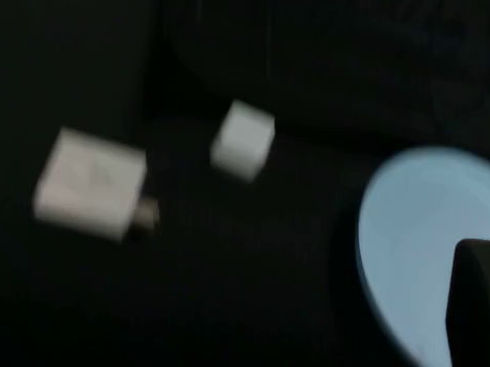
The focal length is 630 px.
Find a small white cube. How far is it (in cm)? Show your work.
Position in the image: (243, 140)
Edges: (220, 130), (268, 152)
Size in pixels = √((268 − 220)² + (152 − 130)²) = 53 px
Real size ≈ 4.0 cm
Distance from the camera = focal length × real size / size in pixels = 630 × 4.0 / 53 = 47.5 cm
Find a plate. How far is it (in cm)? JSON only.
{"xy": [431, 198], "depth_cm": 52.1}
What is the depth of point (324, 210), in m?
0.481
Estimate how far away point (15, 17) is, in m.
0.492
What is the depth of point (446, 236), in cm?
50.4
